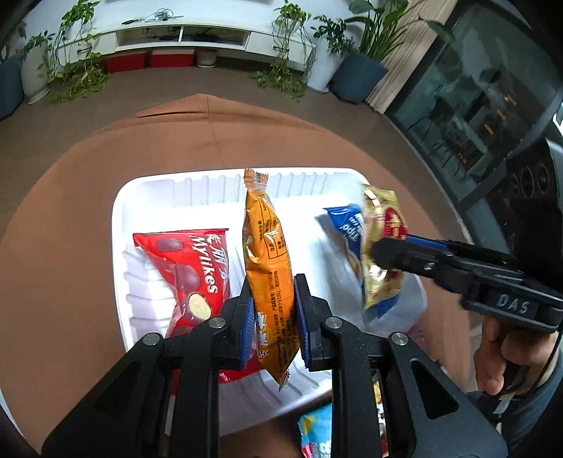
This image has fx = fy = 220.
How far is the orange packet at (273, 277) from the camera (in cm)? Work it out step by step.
Physical size ≈ 1.9 cm
Endpoints: (249, 281), (291, 275)
Size in the image = sqrt((291 - 249)^2 + (281 - 275)^2) = 42 px
Distance from the camera = focal length * physical size / size in the image = 220 * 1.9 / 42 = 10.0 cm
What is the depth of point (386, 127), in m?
2.08
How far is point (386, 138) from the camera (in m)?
1.88
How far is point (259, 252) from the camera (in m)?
0.09
